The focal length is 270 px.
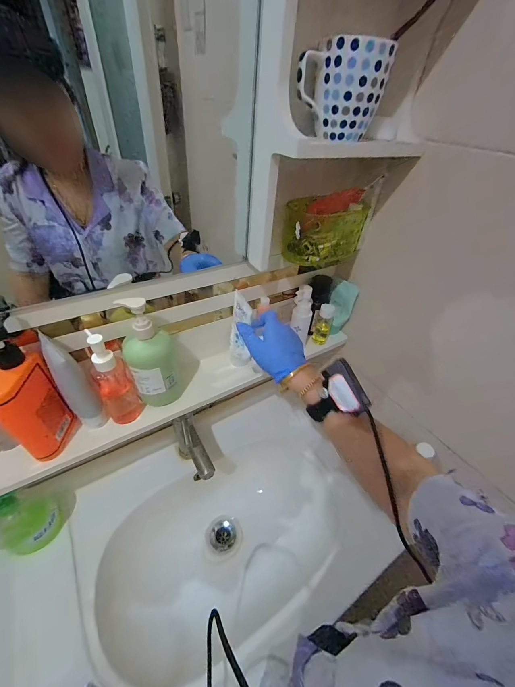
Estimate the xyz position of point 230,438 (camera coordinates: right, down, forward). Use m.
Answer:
(-0.068, 0.241, 0.691)

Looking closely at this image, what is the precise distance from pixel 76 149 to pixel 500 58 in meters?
0.821

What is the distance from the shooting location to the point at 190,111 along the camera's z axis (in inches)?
39.58

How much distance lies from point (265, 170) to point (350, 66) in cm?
13.3

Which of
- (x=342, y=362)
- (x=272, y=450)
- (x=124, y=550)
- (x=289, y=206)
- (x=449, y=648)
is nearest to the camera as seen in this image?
(x=449, y=648)

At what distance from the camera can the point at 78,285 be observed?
81.1cm

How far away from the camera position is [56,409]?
0.384m

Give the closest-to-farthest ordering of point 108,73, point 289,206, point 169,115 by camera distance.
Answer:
1. point 289,206
2. point 169,115
3. point 108,73

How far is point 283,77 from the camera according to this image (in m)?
0.292

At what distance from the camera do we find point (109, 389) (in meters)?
0.416

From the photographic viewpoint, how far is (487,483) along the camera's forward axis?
490 millimetres

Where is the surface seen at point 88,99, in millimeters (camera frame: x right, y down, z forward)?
(-777, -1123, 1255)

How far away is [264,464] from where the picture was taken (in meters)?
0.680

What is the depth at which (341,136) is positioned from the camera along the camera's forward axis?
1.136 feet

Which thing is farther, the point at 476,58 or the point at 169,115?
the point at 169,115

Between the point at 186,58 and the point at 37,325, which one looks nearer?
the point at 37,325

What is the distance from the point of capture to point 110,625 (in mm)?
450

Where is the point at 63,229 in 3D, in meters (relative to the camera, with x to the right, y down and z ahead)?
(-0.495, -0.291, 0.696)

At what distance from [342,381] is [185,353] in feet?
0.991

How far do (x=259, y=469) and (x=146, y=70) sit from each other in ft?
4.485

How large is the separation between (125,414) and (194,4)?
1120 mm

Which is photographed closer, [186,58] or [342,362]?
[342,362]

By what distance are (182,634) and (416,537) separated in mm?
496
